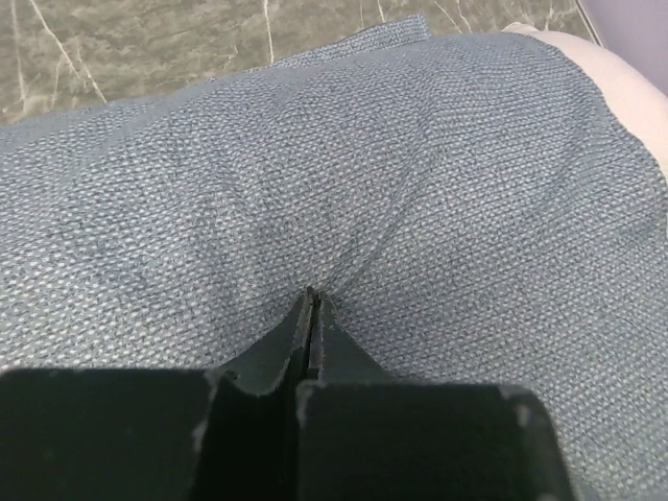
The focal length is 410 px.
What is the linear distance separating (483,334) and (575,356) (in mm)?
35

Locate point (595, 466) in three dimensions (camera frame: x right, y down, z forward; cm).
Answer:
(8.9, 7.2, 13.7)

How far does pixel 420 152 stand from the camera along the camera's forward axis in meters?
0.17

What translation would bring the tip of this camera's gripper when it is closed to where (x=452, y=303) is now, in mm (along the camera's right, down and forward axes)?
(50, 1, 2)

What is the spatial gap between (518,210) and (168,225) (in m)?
0.13

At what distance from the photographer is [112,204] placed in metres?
0.14

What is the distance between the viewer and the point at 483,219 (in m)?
0.16

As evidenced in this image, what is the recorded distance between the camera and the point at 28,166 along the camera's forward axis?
0.15 m

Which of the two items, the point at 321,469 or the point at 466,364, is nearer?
the point at 321,469

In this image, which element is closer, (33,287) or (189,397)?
(189,397)

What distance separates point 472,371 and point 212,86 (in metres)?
0.16

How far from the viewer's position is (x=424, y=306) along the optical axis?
0.15m

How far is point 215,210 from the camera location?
14.4 cm

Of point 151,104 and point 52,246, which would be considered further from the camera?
point 151,104

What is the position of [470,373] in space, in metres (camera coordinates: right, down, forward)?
(0.049, 0.043, 0.144)

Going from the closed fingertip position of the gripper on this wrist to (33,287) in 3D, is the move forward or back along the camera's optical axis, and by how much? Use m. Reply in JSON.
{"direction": "back", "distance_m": 0.022}

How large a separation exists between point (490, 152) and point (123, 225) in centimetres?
14.5

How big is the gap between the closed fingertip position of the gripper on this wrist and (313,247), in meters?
0.02

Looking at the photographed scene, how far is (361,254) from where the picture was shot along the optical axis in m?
0.15

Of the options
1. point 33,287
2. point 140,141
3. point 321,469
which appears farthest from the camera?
point 140,141

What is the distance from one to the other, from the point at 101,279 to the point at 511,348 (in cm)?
14.4

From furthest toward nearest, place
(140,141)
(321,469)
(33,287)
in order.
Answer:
(140,141)
(33,287)
(321,469)

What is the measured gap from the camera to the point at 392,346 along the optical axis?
0.14m

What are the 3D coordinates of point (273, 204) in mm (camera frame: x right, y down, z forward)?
(-21, -18, 149)

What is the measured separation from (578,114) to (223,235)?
6.75 inches

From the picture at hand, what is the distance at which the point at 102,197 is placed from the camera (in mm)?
141

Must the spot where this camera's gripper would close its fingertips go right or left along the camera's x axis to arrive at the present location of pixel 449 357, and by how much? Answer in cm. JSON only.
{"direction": "right", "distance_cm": 4.8}
